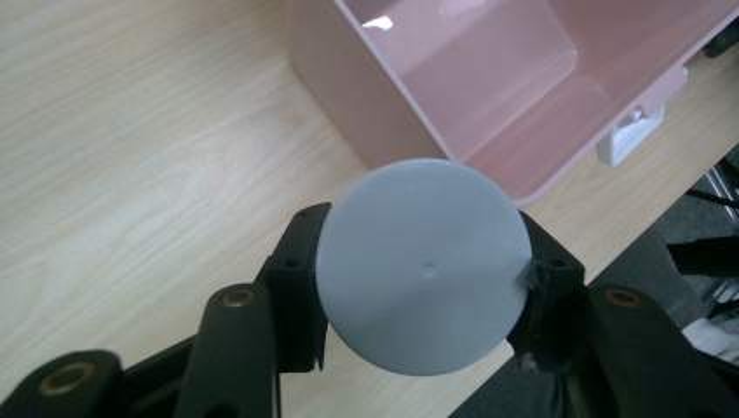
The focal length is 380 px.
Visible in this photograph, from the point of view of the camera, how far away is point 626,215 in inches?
12.89

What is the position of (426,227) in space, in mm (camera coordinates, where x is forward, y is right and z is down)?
(77, 12, 4)

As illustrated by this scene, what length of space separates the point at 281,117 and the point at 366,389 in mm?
201

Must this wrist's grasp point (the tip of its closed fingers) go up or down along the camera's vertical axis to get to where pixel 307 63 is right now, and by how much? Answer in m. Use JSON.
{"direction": "up", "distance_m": 0.093}

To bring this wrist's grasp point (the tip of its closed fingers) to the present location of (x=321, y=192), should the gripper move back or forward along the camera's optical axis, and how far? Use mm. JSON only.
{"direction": "forward", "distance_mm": 151}

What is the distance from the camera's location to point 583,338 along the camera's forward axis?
0.233ft

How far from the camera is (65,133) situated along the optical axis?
0.225 metres

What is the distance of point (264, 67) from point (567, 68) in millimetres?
244

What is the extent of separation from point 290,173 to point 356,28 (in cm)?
13.6

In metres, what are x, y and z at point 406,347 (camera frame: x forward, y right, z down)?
(0.076, 0.008, 0.028)

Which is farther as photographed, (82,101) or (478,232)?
(82,101)

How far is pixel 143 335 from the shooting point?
0.234 m

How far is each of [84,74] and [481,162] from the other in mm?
267

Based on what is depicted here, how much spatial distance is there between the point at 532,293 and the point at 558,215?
0.868 feet

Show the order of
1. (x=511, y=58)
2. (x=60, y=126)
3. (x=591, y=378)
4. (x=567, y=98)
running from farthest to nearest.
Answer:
(x=511, y=58) > (x=567, y=98) > (x=60, y=126) > (x=591, y=378)

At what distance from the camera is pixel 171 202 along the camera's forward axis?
0.239 metres

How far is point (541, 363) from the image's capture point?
0.258 feet

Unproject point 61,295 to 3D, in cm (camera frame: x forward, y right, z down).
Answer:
(22.4, -18.3, 5.2)

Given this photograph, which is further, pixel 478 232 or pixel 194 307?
pixel 194 307

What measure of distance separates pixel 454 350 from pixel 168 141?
9.06 inches

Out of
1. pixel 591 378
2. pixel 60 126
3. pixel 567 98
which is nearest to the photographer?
pixel 591 378

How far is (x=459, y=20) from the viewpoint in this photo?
28.8cm

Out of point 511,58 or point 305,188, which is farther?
point 511,58

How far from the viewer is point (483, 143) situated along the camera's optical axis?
29.3 centimetres

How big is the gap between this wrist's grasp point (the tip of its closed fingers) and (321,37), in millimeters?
112

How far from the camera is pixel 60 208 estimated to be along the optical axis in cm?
22.4

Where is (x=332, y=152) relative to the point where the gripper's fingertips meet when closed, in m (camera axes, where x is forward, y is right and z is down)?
(0.153, -0.036, -0.046)
